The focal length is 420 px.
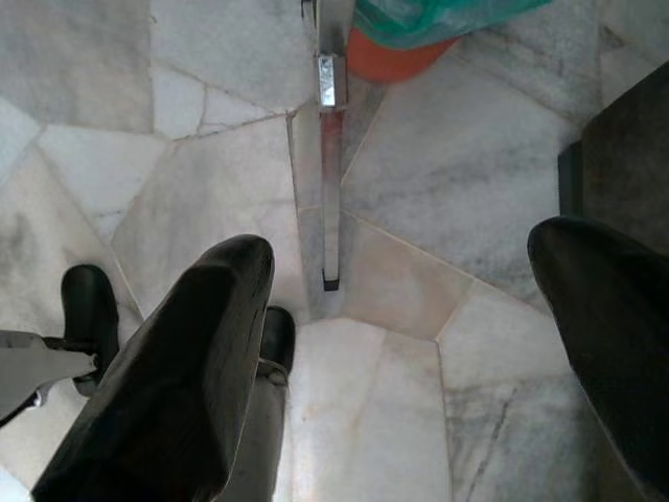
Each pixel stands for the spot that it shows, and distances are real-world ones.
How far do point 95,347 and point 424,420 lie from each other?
0.490 metres

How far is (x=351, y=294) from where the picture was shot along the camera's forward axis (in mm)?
637

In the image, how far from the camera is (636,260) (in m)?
0.071

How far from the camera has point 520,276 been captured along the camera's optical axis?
2.126ft

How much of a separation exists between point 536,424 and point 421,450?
0.606 ft

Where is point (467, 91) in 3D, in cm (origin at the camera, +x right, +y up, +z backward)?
(20.2, 23.5, -63.9)

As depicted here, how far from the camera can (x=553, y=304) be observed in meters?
0.092

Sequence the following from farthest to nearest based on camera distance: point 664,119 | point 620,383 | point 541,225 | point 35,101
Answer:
1. point 35,101
2. point 664,119
3. point 541,225
4. point 620,383

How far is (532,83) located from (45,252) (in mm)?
772

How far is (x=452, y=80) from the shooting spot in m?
0.637

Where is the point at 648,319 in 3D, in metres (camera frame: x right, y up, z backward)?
(0.047, -0.011, -0.063)

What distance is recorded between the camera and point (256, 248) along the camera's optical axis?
95 millimetres

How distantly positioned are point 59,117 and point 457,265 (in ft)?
2.057

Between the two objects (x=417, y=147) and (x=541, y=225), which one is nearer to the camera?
(x=541, y=225)

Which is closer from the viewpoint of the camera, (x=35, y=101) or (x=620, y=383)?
(x=620, y=383)

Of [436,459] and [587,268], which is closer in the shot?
[587,268]

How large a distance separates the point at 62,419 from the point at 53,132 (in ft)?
1.385

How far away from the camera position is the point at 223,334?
0.065 m

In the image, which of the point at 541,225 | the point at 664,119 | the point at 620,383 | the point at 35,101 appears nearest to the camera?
the point at 620,383

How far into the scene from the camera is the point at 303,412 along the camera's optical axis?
64.0cm

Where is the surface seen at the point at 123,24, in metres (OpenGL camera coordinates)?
(-0.306, 0.324, -0.614)

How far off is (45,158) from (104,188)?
0.309 ft

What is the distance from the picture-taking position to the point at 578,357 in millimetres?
84
